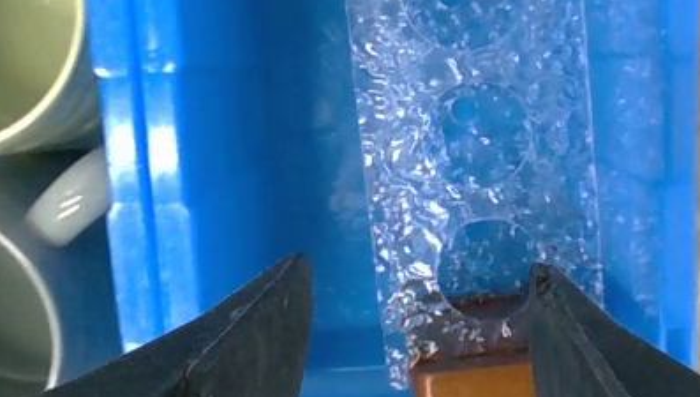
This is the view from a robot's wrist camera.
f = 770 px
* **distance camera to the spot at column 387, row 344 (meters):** 0.262
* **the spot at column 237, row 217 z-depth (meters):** 0.258
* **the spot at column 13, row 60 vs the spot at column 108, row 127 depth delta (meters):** 0.106
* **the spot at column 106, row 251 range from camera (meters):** 0.277
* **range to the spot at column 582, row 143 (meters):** 0.241
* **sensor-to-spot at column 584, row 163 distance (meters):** 0.242
